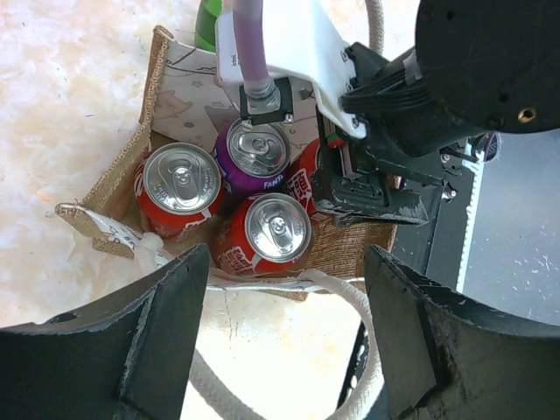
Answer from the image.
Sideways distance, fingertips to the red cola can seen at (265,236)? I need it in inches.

left by 0.6in

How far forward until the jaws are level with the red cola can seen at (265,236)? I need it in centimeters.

about 6.8cm

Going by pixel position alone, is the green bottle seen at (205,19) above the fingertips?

yes

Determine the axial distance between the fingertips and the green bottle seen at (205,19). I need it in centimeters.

about 27.7cm

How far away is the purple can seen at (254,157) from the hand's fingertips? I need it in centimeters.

about 13.5cm

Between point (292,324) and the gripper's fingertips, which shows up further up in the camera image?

the gripper's fingertips

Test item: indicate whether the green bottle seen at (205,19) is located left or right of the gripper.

left

